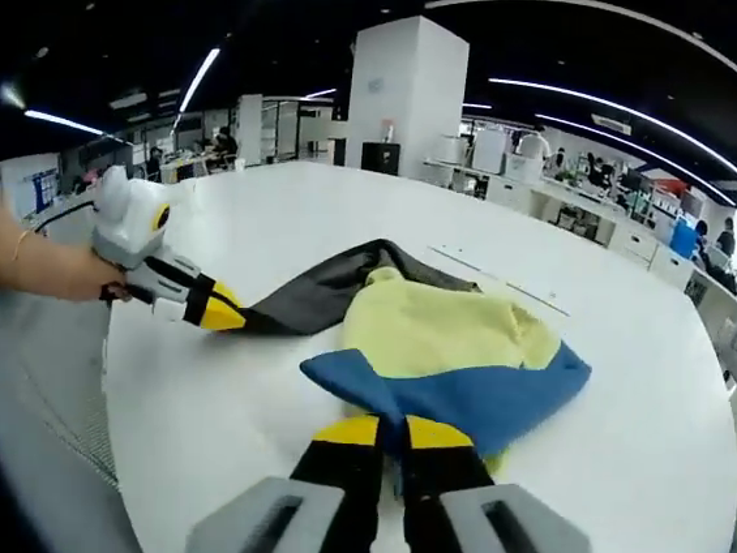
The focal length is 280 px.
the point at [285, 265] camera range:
442 mm
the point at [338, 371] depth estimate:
138 mm
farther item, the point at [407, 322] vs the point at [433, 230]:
the point at [433, 230]
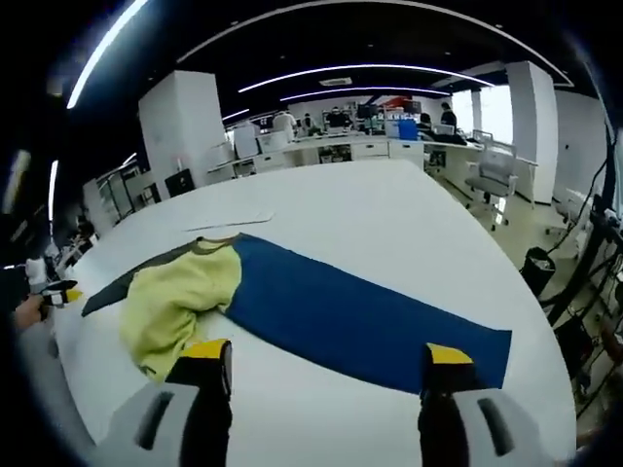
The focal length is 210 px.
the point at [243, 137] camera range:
2092 mm
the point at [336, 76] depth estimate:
4235 mm
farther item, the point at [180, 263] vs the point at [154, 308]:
the point at [180, 263]
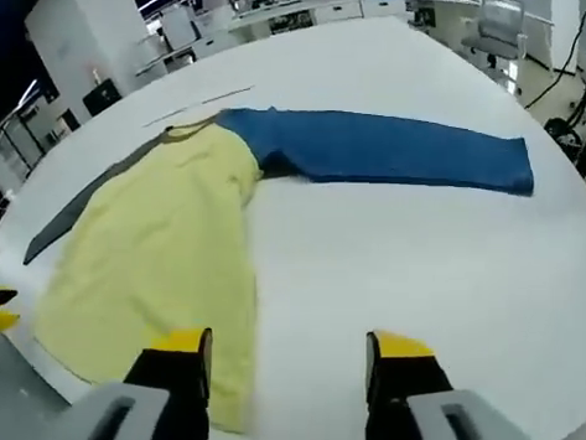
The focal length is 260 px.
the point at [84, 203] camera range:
383 mm
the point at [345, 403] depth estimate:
126 mm
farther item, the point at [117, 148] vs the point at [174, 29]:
the point at [174, 29]
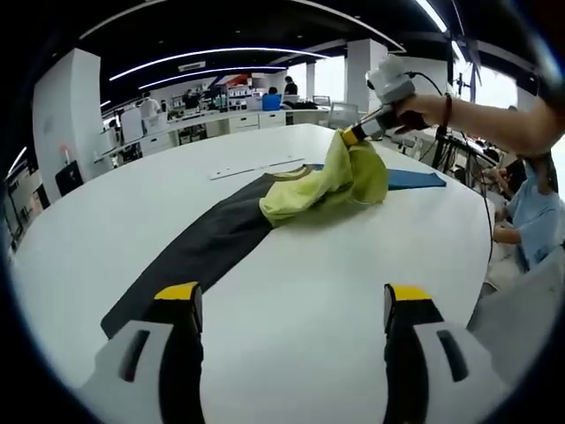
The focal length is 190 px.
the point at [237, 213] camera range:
317 mm
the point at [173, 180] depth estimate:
476 mm
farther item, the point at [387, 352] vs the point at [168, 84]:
the point at [168, 84]
